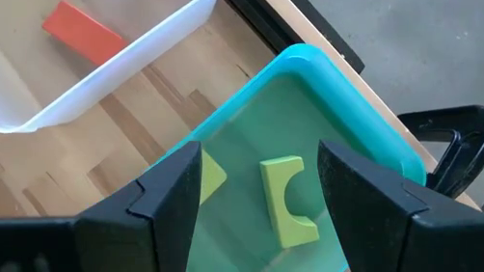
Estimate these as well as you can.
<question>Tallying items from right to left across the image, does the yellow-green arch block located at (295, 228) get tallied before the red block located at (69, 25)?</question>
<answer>yes</answer>
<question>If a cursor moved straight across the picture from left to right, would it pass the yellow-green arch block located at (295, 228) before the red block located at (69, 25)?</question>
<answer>no</answer>
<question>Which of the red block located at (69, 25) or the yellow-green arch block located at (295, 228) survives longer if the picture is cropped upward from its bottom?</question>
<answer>the red block</answer>
